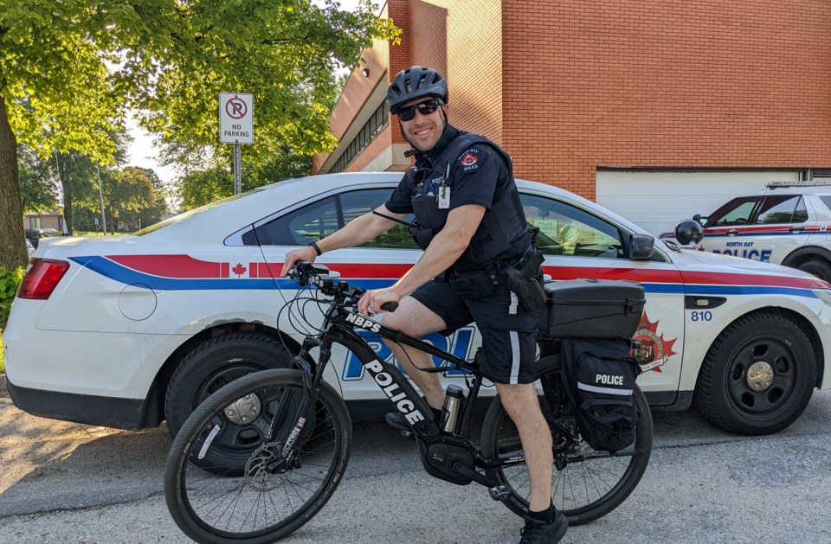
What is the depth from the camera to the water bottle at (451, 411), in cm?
259.0
